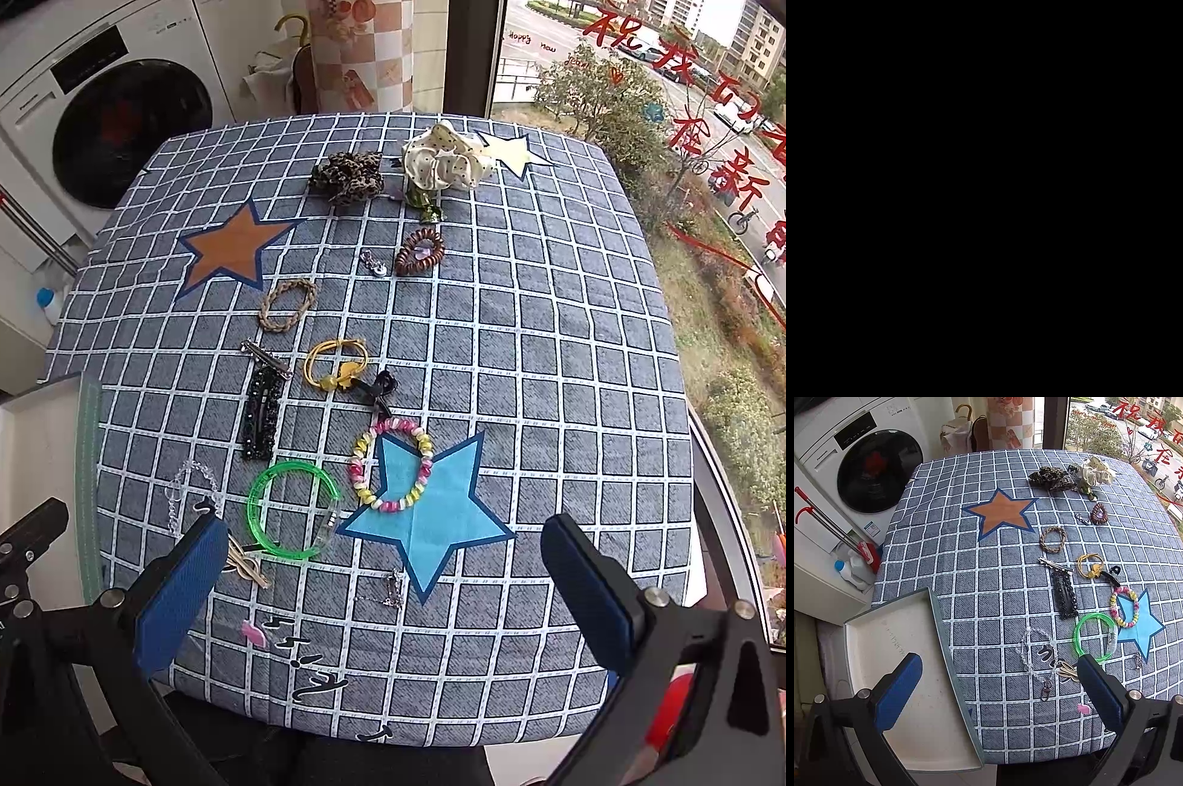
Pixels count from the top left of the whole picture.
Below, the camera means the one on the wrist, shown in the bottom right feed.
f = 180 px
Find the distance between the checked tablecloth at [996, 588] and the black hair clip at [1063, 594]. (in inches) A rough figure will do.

approx. 4 in

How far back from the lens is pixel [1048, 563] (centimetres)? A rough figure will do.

approx. 30 cm

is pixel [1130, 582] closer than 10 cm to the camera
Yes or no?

no

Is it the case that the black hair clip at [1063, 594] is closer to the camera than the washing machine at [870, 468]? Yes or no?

yes

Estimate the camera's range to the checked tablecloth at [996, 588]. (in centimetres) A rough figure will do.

approx. 30 cm

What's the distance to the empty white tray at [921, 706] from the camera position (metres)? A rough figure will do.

approx. 0.25 m

